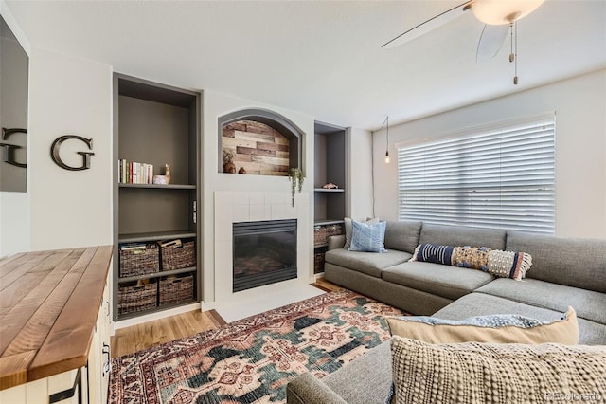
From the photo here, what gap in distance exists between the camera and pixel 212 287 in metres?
2.97

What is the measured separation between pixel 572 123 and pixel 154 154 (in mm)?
4579

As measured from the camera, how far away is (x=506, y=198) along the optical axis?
10.1 feet

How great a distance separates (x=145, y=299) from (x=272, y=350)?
1.51m

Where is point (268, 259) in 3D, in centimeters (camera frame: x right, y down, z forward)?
(-47, 77, 345)

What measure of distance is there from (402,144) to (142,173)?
3699 millimetres

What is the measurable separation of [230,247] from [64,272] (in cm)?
188

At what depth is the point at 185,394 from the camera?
65.5 inches

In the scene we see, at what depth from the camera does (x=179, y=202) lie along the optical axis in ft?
10.6

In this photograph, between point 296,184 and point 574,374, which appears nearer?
point 574,374

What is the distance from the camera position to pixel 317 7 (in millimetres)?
1619

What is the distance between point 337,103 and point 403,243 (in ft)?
7.08

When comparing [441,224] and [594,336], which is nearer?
[594,336]

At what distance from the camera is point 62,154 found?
2158 mm

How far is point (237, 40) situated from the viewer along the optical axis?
1968mm

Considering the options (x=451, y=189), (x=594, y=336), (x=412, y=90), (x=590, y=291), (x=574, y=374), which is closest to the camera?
(x=574, y=374)

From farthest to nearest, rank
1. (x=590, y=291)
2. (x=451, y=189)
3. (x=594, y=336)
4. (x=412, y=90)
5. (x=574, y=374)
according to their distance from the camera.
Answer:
1. (x=451, y=189)
2. (x=412, y=90)
3. (x=590, y=291)
4. (x=594, y=336)
5. (x=574, y=374)

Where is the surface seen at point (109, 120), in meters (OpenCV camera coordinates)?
(-1.78, -0.75, 2.35)

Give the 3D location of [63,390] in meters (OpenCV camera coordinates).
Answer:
(-0.56, 0.44, 0.60)

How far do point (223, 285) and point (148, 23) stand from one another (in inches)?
101

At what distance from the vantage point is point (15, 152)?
166 cm

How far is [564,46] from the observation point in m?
2.06

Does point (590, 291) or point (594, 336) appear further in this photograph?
point (590, 291)
